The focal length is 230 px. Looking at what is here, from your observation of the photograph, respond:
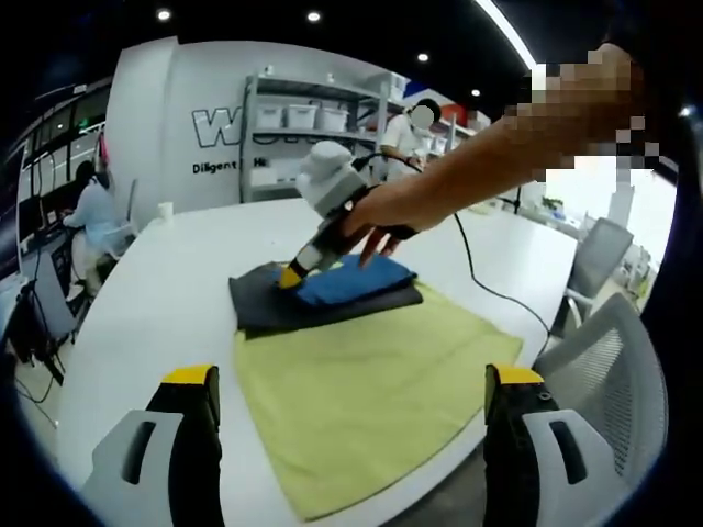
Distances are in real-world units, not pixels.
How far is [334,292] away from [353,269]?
9.5cm

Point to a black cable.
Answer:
[495,293]

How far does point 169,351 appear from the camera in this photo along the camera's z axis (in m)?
0.216

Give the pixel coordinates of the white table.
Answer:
(155, 286)

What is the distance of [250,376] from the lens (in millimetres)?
218

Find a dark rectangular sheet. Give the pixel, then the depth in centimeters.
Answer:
(260,305), 32.4 centimeters

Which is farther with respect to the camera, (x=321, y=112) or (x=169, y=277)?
(x=321, y=112)

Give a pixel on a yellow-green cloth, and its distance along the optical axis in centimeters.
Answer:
(363, 384), 22.8 centimeters

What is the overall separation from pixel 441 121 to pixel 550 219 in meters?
2.186

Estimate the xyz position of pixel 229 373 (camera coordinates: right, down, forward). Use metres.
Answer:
(-0.144, 0.126, 0.214)

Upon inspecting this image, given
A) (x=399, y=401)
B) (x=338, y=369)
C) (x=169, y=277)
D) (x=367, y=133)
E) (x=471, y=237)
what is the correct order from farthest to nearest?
(x=367, y=133)
(x=471, y=237)
(x=169, y=277)
(x=338, y=369)
(x=399, y=401)

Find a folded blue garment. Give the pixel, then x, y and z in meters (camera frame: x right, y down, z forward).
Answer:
[354,278], at (-0.003, 0.028, 0.427)

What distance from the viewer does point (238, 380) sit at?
0.210 metres

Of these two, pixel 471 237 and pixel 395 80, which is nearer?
pixel 471 237

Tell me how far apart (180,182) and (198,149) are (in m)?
0.405

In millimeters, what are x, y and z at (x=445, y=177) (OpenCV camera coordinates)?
(90, -86, 213)

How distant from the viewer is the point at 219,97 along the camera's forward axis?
5.756ft

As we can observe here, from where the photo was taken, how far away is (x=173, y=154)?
170.4 centimetres

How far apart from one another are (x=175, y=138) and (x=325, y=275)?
8.537ft

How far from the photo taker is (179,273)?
0.387 metres

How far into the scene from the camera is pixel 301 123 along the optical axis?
1.926 m

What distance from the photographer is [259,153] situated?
2324 mm
